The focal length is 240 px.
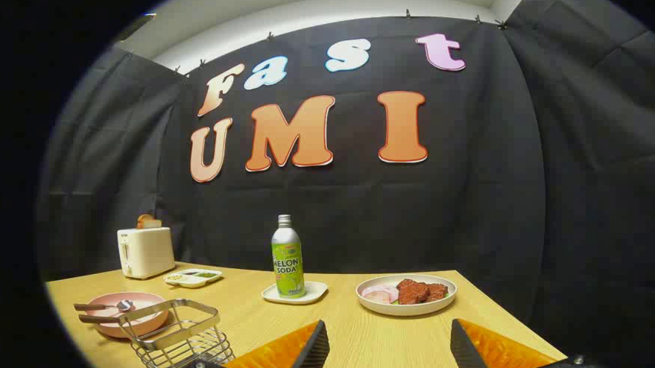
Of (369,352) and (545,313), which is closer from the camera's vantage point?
(369,352)

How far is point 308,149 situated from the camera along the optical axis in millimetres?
861

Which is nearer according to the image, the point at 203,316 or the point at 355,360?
the point at 355,360

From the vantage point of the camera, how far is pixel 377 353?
0.22m

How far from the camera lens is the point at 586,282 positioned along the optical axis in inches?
13.09

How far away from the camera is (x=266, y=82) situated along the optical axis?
3.240 feet

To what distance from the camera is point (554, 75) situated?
48.0 cm

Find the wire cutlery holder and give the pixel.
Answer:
(175, 336)

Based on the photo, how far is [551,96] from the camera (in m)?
0.51

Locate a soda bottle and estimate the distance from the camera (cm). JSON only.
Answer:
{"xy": [288, 257], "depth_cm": 47.5}

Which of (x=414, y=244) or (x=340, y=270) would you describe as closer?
(x=414, y=244)

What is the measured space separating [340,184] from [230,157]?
1.648 feet

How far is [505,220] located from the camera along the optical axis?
24.00 inches

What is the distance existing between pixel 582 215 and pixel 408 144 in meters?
0.61

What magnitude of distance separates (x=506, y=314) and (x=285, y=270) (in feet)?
1.41

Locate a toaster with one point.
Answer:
(144, 252)

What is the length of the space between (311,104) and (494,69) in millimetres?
712

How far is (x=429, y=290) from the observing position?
1.225ft

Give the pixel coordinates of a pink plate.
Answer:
[110, 328]

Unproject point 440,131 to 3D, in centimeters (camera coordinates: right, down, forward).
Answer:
(35.9, -21.4, 73.5)

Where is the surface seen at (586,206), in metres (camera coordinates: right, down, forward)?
(0.710, 0.028, 0.391)
